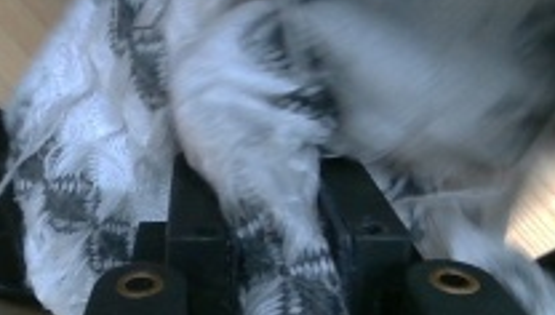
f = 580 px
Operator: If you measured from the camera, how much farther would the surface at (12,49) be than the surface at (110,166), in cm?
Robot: Around 5.0 cm deeper.
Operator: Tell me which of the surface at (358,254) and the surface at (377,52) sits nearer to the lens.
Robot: The surface at (358,254) is nearer the lens.
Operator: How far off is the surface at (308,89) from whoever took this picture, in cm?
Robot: It's 8.9 cm away.
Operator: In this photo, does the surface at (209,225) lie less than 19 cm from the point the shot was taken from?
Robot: Yes.
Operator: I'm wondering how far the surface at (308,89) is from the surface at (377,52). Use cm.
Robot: My estimate is 1.5 cm.
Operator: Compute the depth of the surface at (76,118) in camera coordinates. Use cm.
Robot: Approximately 9.0 cm.
